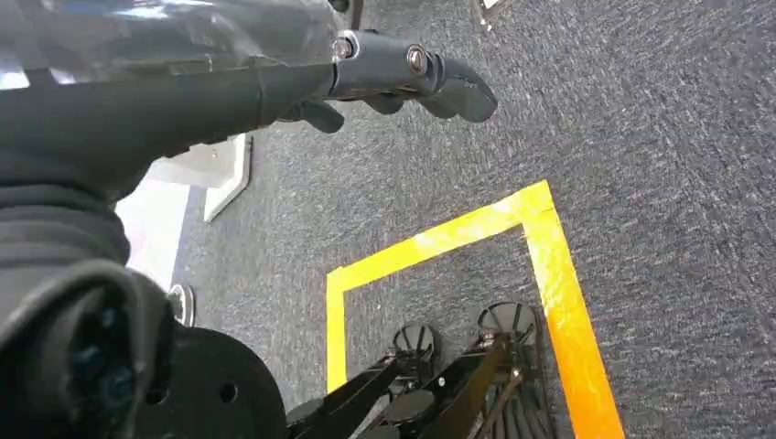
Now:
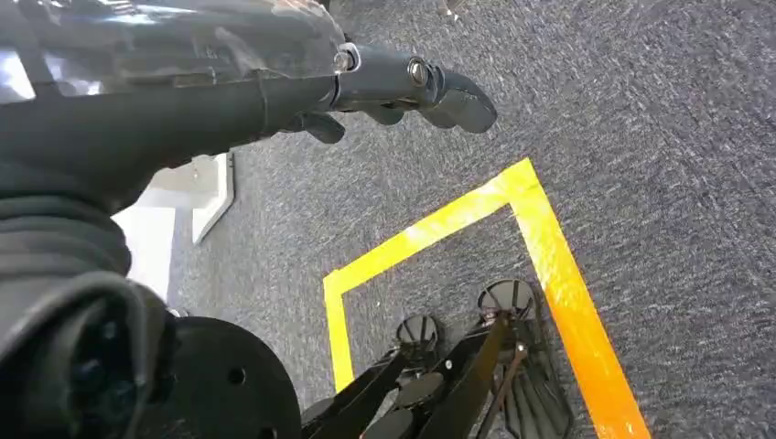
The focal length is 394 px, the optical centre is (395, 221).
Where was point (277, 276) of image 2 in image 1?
[282, 265]
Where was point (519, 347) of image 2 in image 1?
[514, 372]
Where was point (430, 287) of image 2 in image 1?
[432, 298]
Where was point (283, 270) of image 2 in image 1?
[288, 260]
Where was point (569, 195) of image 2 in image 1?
[584, 223]
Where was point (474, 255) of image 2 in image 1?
[480, 272]
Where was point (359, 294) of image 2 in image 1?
[360, 294]
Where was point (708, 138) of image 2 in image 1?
[735, 184]
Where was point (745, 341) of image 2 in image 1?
[748, 399]
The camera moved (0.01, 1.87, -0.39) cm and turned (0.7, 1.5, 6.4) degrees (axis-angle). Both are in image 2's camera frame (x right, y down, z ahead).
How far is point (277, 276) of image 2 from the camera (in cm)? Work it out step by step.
In image 1: (282, 265)
Lens distortion: small
With the camera's turn undone = (282, 265) rotated by (-0.7, -1.5, -6.4) degrees = (277, 283)
Disparity in y = 283 - 276 = 7 px, too small to triangulate
Depth by eye ≈ 105.2 cm
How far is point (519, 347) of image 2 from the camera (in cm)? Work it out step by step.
In image 1: (514, 372)
Lens distortion: small
With the camera's turn undone = (514, 372) rotated by (-0.7, -1.5, -6.4) degrees = (520, 363)
Disparity in y = 363 - 347 = 16 px
Pixels from centre = 363 - 221 = 142 px
Depth = (focal length * move down - pixels from centre * move ahead) / disparity = (394 * 1.87 - 142 * (-0.39)) / 16 = (736.78 - (-55.38)) / 16 = 792.16 / 16 = 49.5 cm
